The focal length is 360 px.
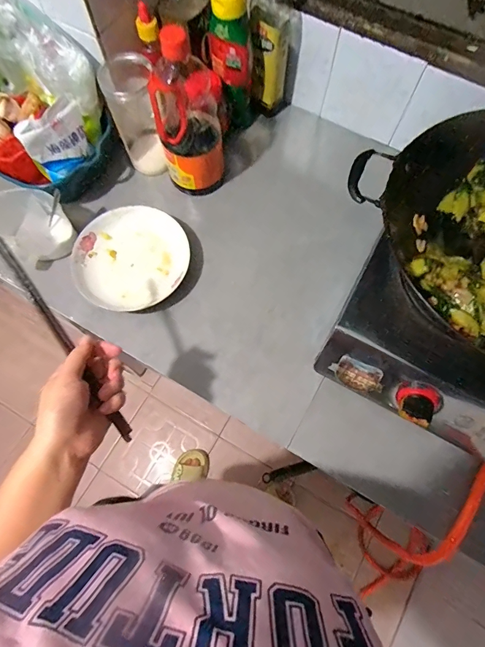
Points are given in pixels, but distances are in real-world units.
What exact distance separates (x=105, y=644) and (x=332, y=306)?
50.2cm

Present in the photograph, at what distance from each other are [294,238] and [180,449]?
0.87 metres

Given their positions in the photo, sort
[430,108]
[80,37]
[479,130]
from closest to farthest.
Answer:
[479,130] < [80,37] < [430,108]

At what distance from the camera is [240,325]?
606 mm

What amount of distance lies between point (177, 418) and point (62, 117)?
96.3 centimetres

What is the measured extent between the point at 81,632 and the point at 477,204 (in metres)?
0.61

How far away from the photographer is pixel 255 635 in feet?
0.63

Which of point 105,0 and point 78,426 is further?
point 105,0

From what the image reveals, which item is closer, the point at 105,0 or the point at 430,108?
the point at 105,0

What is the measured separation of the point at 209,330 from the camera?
0.60 metres

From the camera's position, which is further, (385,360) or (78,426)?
(385,360)

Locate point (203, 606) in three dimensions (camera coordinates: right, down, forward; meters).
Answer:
(-0.022, 0.162, 0.207)

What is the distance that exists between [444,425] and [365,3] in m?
0.64

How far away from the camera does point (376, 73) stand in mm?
614

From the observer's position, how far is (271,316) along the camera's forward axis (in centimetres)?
61.1

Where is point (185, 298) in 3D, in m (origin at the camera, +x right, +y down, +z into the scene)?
(-0.097, -0.042, 0.623)

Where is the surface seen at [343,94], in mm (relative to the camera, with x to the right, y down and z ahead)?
(185, -420, 673)

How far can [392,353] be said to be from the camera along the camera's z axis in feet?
1.59

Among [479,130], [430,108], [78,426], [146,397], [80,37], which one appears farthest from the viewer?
[146,397]

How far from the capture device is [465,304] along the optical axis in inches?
17.16

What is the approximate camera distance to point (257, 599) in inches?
8.35

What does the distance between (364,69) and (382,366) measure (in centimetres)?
50.2

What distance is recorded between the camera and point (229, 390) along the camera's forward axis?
1.885ft
